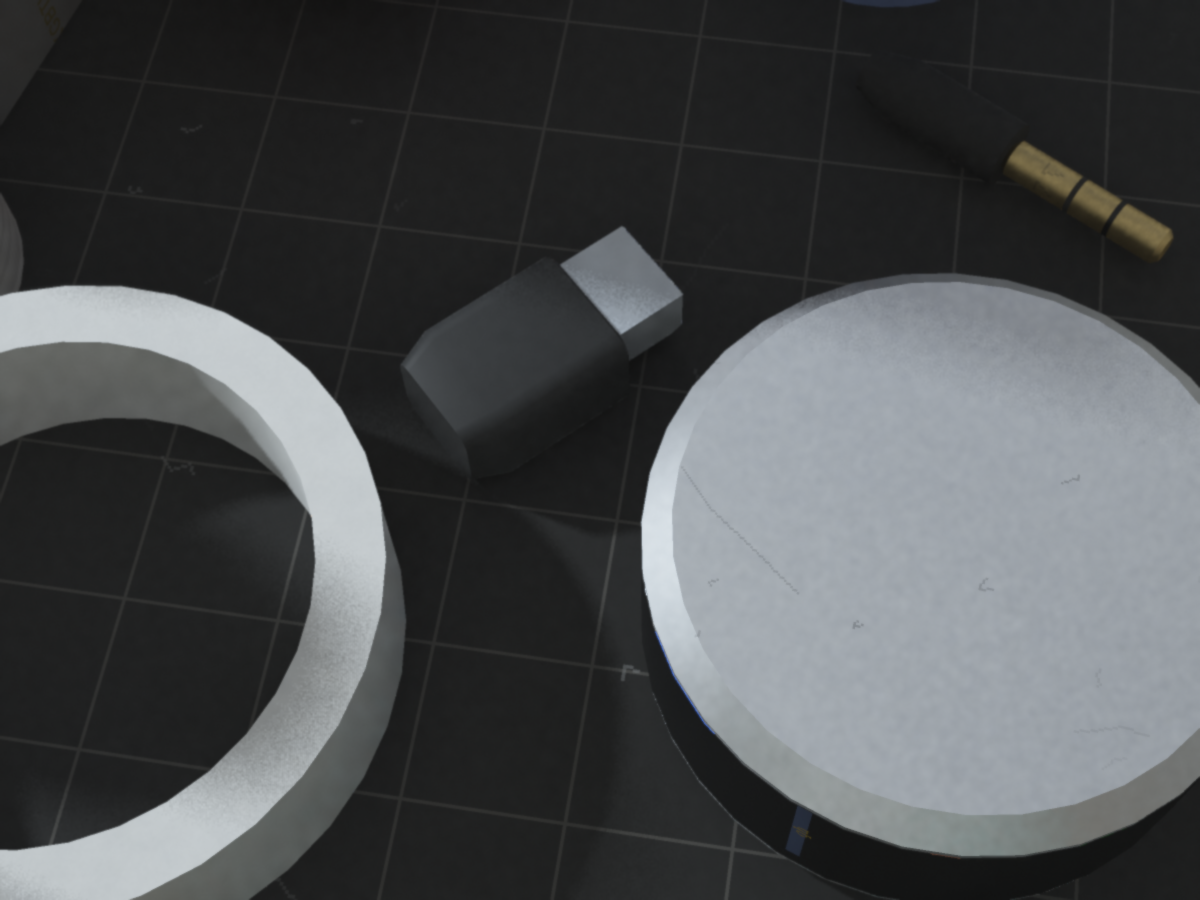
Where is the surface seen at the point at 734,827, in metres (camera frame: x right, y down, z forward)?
(0.019, 0.054, 0.255)

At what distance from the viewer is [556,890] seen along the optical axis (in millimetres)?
252

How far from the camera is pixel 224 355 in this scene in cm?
26.4

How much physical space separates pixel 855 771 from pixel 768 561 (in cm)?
3.0

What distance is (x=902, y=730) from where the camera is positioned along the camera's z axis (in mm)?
225

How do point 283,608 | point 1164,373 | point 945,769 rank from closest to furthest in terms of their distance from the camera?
point 945,769 < point 1164,373 < point 283,608

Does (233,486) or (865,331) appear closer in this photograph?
(865,331)

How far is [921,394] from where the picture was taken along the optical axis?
24.7 centimetres

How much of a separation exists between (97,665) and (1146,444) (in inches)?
6.08

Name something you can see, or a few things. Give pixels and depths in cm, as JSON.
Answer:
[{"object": "can", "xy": [932, 586], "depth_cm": 23.4}]

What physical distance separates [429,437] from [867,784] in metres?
0.097

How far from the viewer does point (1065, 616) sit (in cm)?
23.1

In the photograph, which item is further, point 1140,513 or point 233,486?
point 233,486

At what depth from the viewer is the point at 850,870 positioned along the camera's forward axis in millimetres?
239

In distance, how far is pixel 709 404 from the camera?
0.809 feet

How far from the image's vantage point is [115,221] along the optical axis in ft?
1.000

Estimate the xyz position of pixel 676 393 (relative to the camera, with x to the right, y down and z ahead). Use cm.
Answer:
(1.2, -0.9, 28.7)

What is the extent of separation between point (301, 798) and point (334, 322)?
3.42 inches
